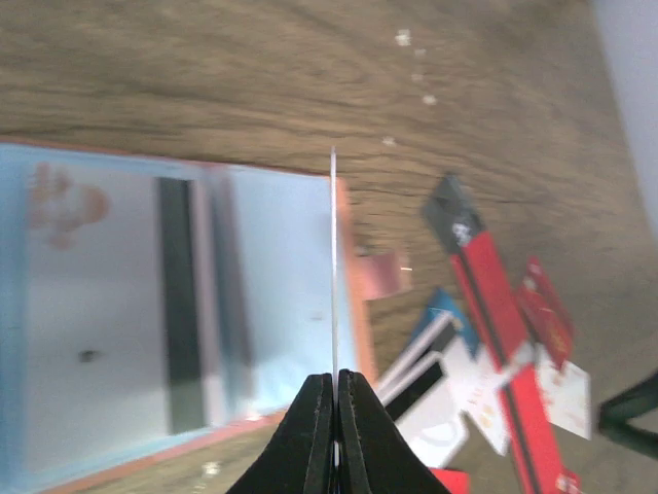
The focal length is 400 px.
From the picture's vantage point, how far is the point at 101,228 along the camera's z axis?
123mm

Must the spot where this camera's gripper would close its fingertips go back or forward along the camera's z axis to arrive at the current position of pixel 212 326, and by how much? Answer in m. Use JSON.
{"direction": "forward", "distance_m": 0.046}

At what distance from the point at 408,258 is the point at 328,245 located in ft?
0.216

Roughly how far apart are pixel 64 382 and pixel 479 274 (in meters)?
0.238

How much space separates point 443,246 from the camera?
0.829 ft

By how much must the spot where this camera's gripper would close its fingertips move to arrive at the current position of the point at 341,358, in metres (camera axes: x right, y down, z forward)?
(0.003, 0.013, 0.082)

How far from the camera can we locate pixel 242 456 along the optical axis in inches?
5.90

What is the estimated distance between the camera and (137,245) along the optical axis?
129mm

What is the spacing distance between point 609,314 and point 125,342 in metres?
0.451

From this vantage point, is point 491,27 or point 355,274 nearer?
point 355,274

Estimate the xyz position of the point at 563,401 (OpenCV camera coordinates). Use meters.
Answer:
(0.181, 0.118, 0.312)

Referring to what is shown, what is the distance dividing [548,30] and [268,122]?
0.445 meters

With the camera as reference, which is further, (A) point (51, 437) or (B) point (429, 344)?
(B) point (429, 344)

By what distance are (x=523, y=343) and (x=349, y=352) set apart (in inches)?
6.80

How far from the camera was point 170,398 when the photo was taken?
12.8 cm

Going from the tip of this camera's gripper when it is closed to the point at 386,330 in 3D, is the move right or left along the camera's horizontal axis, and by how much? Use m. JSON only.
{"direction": "right", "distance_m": 0.027}

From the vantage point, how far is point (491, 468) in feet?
0.791

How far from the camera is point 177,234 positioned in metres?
0.139

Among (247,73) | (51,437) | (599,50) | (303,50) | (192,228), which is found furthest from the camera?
(599,50)

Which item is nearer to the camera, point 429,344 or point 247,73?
point 247,73

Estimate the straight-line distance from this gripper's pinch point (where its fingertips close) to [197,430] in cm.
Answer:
6.5

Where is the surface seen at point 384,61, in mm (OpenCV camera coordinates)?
(32, -120, 253)

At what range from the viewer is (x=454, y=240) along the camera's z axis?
26.2 centimetres

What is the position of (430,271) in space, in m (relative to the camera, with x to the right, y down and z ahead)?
(0.058, 0.012, 0.240)

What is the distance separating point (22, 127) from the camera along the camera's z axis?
0.415 ft

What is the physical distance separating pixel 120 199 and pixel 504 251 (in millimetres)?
261

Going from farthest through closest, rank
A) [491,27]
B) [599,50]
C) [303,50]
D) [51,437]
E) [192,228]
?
[599,50] > [491,27] > [303,50] > [192,228] > [51,437]
